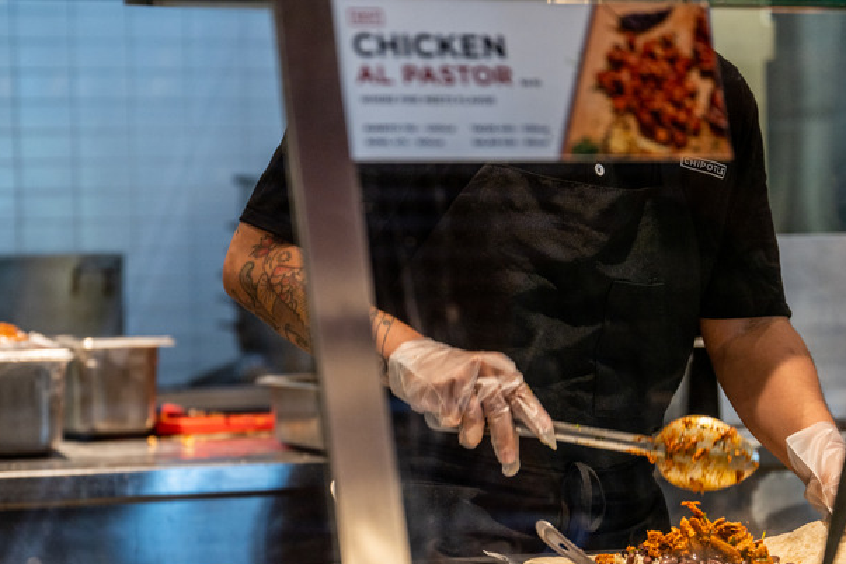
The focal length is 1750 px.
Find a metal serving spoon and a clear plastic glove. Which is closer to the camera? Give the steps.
Metal serving spoon: at (678, 449), depth ≈ 167.7 cm
Clear plastic glove: at (469, 396), depth ≈ 150.0 cm
Depths: 150.0 < 167.7
Closer to the camera: clear plastic glove
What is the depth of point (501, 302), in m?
1.591
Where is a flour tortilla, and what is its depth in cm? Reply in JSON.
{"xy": [779, 546], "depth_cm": 169.0}
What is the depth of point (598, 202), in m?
1.685
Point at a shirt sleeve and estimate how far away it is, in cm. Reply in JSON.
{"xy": [742, 222], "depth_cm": 177.9}
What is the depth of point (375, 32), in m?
1.314
